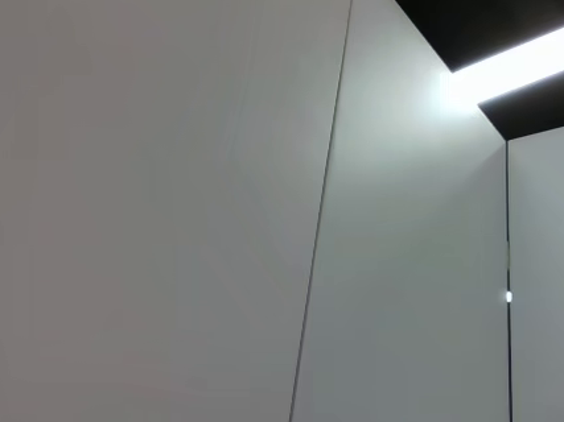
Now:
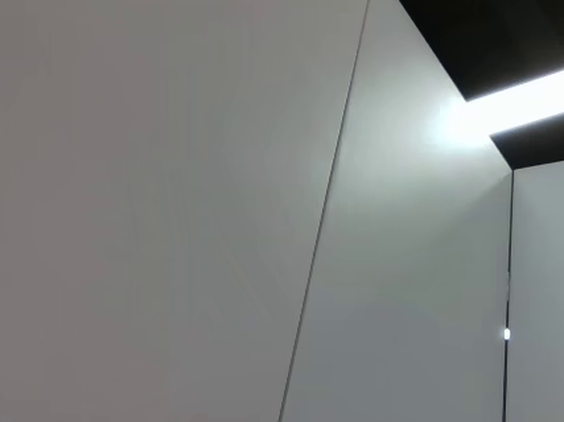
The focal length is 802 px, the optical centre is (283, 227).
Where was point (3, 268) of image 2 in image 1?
[19, 283]
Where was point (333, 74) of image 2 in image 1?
[322, 65]
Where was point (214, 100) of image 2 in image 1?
[207, 103]
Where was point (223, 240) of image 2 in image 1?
[225, 237]
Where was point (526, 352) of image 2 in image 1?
[527, 320]
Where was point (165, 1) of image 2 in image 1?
[154, 11]
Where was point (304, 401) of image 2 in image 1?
[312, 384]
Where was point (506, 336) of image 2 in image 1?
[508, 299]
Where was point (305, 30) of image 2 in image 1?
[292, 25]
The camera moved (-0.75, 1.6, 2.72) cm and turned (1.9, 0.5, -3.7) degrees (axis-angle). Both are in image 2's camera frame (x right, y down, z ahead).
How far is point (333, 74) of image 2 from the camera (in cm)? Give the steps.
Same point in image 1: (322, 65)
Lens distortion: small
Corrected for the turn = (322, 65) rotated by (-1.9, -0.5, 3.7) degrees = (324, 95)
Shift in y = 95 − 74 = 21 px
Pixels from centre = 95 − 227 = -132 px
Depth = (focal length × move down − pixels from centre × move ahead) ÷ shift = (802 × 1.6 − (-132) × 2.72) ÷ 21 = (1283.2 − (-359.04)) ÷ 21 = 1642.24 ÷ 21 = 78.2 cm
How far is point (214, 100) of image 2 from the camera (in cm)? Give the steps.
Same point in image 1: (207, 103)
Lens distortion: small
Corrected for the turn = (207, 103) rotated by (-1.9, -0.5, 3.7) degrees = (208, 125)
Shift in y = 125 − 100 = 25 px
Pixels from centre = 125 − 227 = -102 px
Depth = (focal length × move down − pixels from centre × move ahead) ÷ shift = (802 × 1.6 − (-102) × 2.72) ÷ 25 = (1283.2 − (-277.44)) ÷ 25 = 1560.64 ÷ 25 = 62.4 cm
